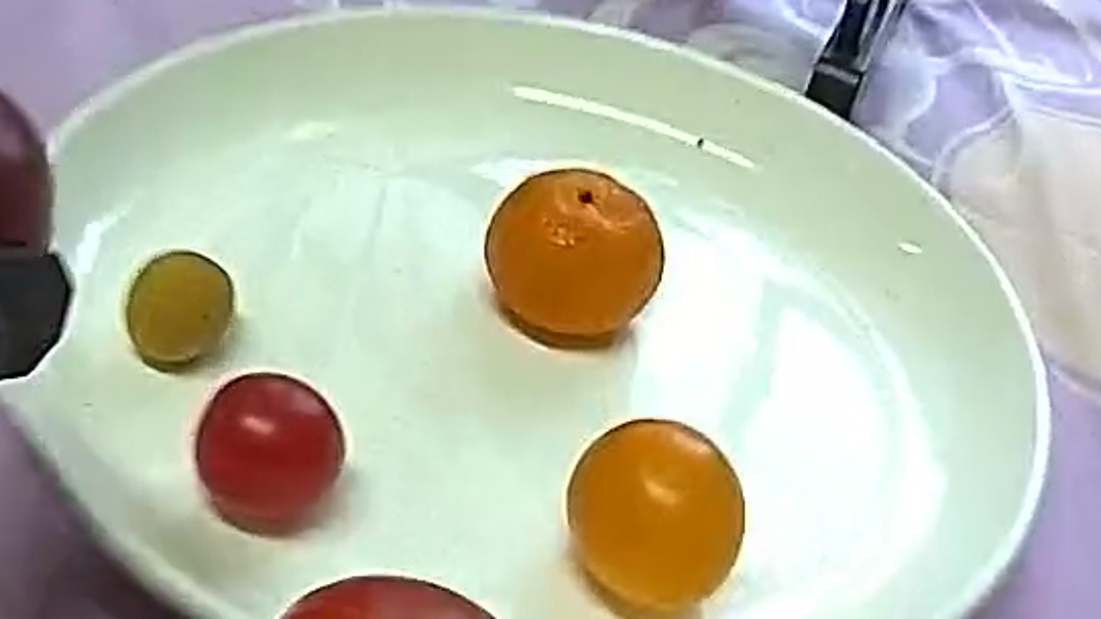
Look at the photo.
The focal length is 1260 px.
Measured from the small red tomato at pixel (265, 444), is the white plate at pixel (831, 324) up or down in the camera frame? up
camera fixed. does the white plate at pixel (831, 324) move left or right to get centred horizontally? left
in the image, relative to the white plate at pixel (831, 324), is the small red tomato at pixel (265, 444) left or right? left
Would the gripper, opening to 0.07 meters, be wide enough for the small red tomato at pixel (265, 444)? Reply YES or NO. YES
